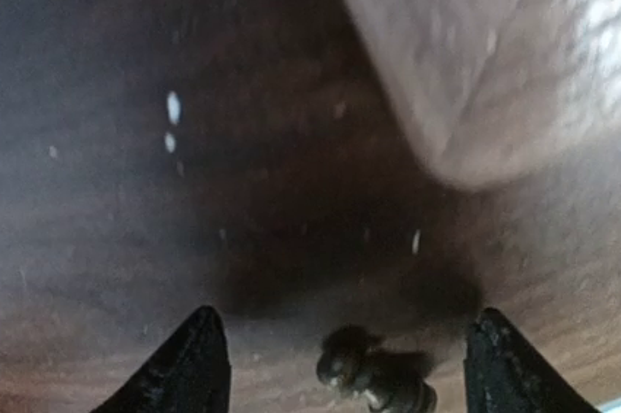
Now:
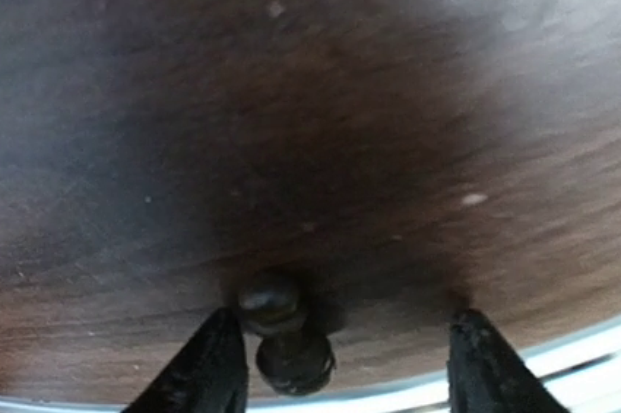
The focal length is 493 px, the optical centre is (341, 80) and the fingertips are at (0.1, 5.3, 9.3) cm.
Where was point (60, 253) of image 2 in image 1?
[83, 352]
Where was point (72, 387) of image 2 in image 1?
out of view
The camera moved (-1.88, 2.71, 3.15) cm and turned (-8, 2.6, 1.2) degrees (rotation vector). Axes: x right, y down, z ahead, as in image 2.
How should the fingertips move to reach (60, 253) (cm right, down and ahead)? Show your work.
Match in image 1: (83, 352)
Lens distortion: too large to triangulate
Depth by eye ≈ 8.8 cm
Right of the camera ≈ -5.9 cm
Down from the camera ≈ 3.7 cm
From the fingertips = (right, down, depth) − fingertips = (-5.9, 3.7, 8.8) − (0.1, 5.3, 9.3) = (-6.0, -1.6, -0.5) cm
Would the fingertips close on that exact spot? no
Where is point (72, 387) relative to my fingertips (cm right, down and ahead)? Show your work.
Match in image 1: out of view, so can't triangulate
Depth by eye ≈ 12.0 cm
Right of the camera ≈ -8.6 cm
Down from the camera ≈ 9.8 cm
From the fingertips = (right, down, depth) − fingertips = (-8.6, 9.8, 12.0) − (0.1, 5.3, 9.3) = (-8.7, 4.5, 2.7) cm
Would the fingertips close on that exact spot? no
